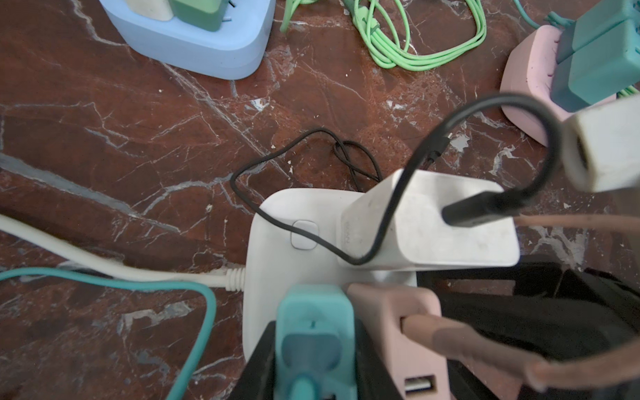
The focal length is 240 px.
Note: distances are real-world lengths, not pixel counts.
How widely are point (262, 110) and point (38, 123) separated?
0.436 feet

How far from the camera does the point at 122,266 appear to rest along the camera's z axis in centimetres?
13.3

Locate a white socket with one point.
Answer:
(284, 246)

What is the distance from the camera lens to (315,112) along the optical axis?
7.24 inches

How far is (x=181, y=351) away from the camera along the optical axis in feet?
0.43

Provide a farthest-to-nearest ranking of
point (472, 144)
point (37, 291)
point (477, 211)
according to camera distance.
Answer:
1. point (472, 144)
2. point (37, 291)
3. point (477, 211)

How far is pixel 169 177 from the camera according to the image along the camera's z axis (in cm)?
15.0

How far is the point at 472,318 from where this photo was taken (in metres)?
0.10

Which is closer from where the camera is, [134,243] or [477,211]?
[477,211]

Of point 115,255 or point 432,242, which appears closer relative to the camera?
point 432,242

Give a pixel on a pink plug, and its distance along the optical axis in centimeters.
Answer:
[393, 319], 8.4 centimeters

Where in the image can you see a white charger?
(437, 224)

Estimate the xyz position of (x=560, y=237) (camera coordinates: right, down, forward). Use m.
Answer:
(0.215, 0.031, 0.213)

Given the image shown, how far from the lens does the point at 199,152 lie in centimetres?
15.8

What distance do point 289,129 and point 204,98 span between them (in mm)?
62

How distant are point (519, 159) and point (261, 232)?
24.2 cm

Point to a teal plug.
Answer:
(315, 329)

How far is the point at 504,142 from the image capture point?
223mm

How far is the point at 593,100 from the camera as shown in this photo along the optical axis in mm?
188

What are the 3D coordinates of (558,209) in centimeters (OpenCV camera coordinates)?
(21.9, 0.8, 22.0)

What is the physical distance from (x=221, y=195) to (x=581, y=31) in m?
0.32
